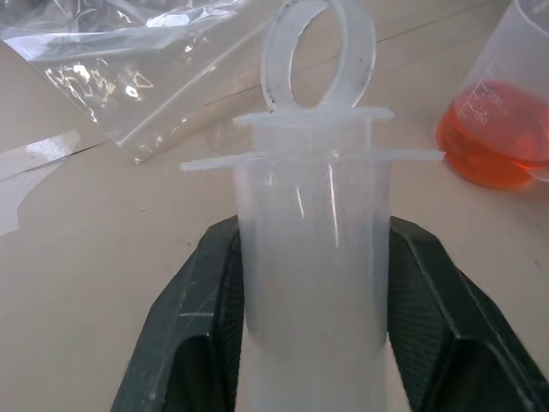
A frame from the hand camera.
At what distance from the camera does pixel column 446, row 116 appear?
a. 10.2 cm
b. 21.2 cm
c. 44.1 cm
b. 21.2 cm
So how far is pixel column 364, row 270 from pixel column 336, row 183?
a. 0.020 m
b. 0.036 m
a. 0.020 m
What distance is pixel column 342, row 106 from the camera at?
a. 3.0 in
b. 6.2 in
a. 3.0 in
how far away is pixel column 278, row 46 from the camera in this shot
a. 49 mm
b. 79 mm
b. 79 mm
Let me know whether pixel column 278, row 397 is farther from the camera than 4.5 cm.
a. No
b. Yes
b. Yes
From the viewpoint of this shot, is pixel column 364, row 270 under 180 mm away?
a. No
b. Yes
b. Yes
